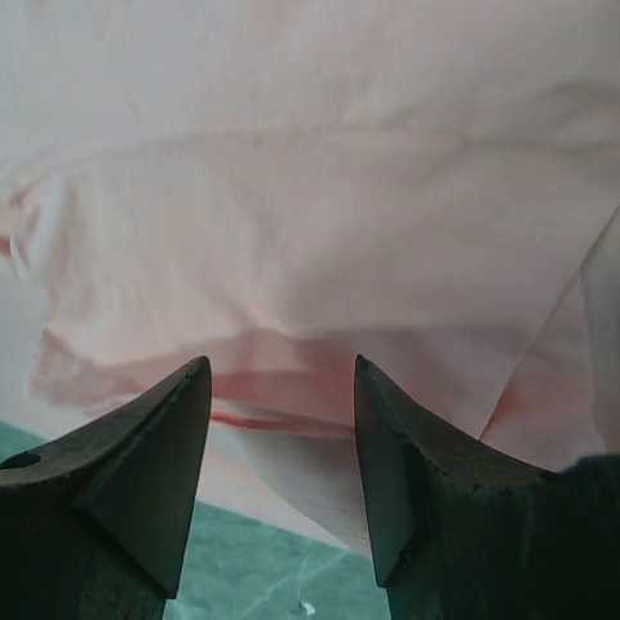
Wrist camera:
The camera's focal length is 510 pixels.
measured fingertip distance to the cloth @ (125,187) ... 4 inches
